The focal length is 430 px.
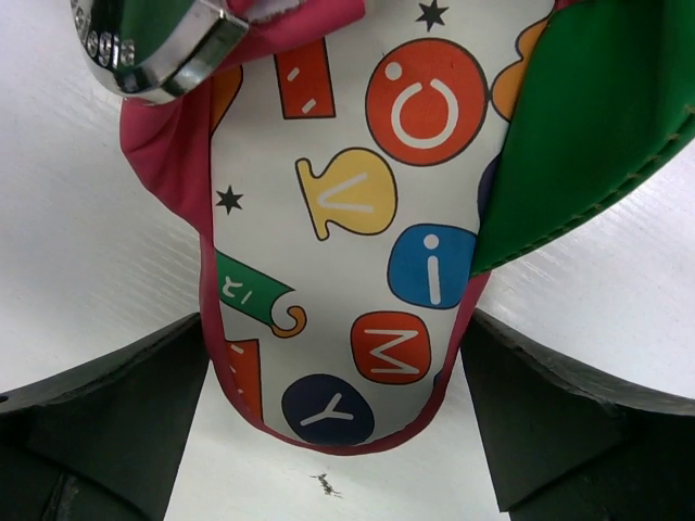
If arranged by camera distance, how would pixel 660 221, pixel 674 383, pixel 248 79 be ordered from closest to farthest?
pixel 248 79 < pixel 660 221 < pixel 674 383

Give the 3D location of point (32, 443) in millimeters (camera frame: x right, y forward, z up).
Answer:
(-49, 66, -28)

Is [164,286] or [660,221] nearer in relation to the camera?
[660,221]

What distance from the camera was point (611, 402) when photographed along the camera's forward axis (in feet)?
0.221

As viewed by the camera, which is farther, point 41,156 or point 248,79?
point 41,156

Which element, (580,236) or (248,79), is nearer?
(248,79)

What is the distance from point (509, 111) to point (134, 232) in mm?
127

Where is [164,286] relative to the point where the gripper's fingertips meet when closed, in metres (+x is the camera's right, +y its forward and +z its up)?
(-0.063, 0.008, 0.011)

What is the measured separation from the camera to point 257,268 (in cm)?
12.2

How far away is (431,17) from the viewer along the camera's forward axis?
0.100m

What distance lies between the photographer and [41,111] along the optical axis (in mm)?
137

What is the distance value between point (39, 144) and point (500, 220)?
0.148m

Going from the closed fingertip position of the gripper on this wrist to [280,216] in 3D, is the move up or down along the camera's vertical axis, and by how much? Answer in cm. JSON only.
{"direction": "up", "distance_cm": 3.2}

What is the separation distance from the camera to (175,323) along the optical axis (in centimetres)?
12.7

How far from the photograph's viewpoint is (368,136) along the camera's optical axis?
0.109 metres

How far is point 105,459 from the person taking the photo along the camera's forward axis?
0.278ft

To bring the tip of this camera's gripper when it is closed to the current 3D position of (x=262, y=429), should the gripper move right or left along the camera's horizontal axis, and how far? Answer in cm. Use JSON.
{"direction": "left", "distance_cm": 2.4}

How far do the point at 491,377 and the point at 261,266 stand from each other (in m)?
0.071

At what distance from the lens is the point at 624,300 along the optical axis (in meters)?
0.145

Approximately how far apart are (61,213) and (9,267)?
35mm

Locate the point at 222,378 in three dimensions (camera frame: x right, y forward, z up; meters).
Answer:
(-0.041, 0.137, -0.037)

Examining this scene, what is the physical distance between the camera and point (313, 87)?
4.17 inches

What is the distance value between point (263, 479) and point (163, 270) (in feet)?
0.346

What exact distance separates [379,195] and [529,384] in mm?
58

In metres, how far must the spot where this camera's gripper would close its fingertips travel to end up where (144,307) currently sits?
0.074

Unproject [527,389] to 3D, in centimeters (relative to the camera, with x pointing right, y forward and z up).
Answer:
(3.9, 9.3, -2.7)

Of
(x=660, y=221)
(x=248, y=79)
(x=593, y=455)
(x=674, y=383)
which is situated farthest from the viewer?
(x=674, y=383)
